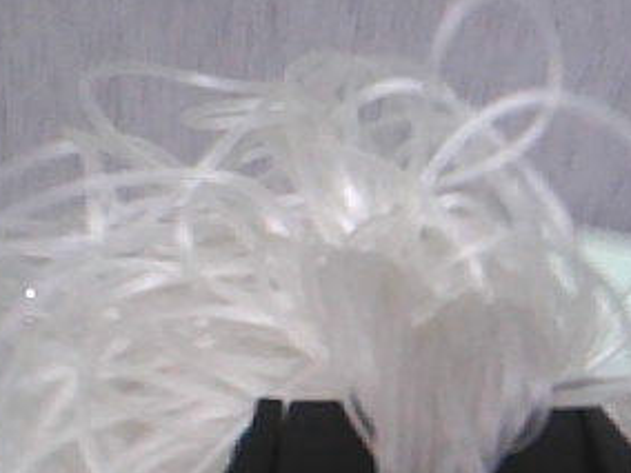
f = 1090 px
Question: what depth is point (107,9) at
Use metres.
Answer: ~0.389 metres

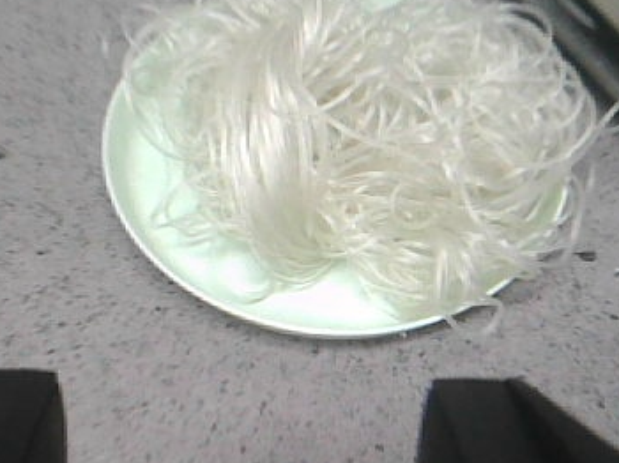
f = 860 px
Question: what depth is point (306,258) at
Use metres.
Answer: ~0.305 metres

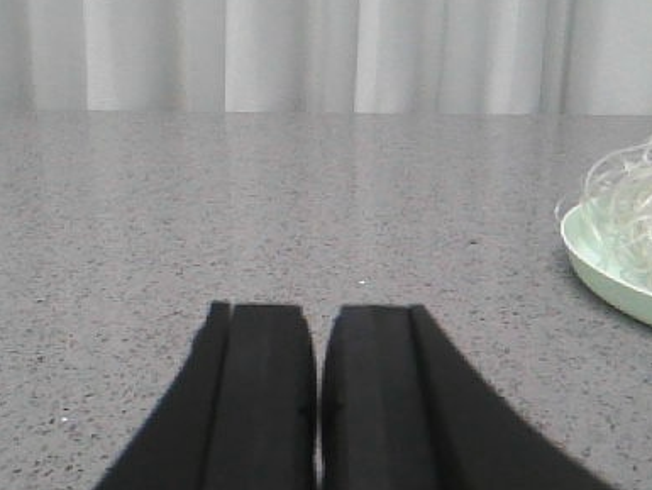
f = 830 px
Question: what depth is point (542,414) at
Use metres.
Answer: ~0.317 metres

